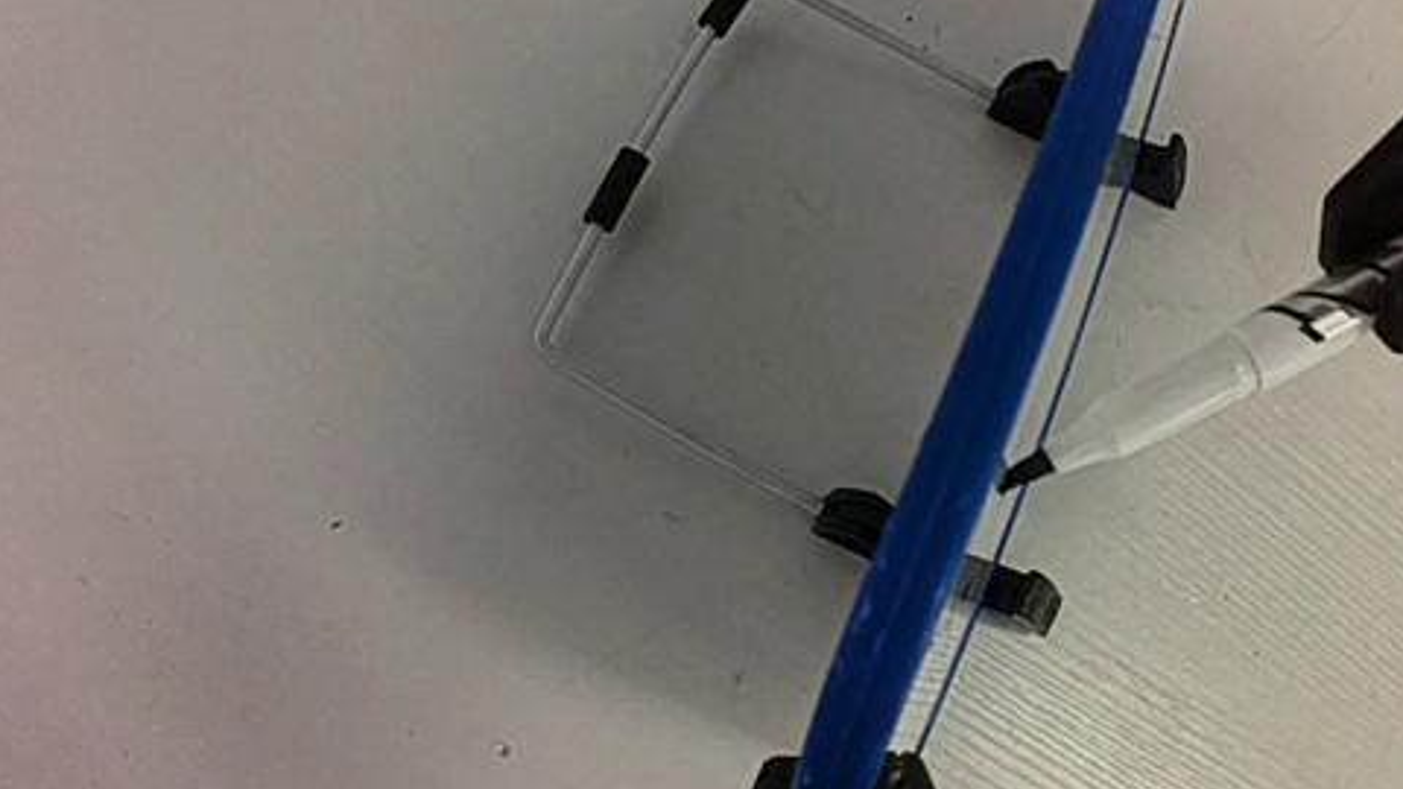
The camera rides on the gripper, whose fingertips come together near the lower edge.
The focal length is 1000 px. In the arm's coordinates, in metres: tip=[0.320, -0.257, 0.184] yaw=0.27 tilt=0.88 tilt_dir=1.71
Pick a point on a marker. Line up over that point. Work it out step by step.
Marker: pixel (1290, 337)
Going straight down, the gripper lands at: (753, 734)
Offset right in the image ≈ 0.057 m
Offset up in the image ≈ 0.053 m
Image right, in the arm's axes = (cos(yaw), sin(yaw)) = (cos(0.27), sin(0.27)) = (0.964, 0.267)
Image up, in the arm's axes = (-sin(yaw), cos(yaw)) = (-0.267, 0.964)
Move = offset right × image right + offset up × image up = 0.057 × (0.964, 0.267) + 0.053 × (-0.267, 0.964) = (0.041, 0.066) m
Goal = tip + move = (0.320, -0.257) + (0.041, 0.066) = (0.361, -0.191) m
Distance to move = √(0.041² + 0.066²) = 0.078 m
Lined up to begin with (within 0.02 m)? 0.078 ≥ 0.02, so no
